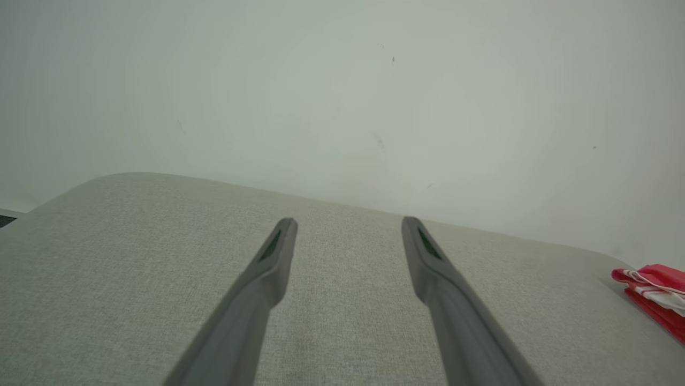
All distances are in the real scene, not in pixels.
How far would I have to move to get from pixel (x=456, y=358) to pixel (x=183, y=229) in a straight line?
30.5 cm
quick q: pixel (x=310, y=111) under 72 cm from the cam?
Yes
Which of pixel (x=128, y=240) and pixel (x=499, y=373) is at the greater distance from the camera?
Pixel (x=128, y=240)
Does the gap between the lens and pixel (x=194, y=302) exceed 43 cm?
No
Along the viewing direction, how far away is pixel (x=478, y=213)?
71.3 cm
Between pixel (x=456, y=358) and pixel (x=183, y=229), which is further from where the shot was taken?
Pixel (x=183, y=229)
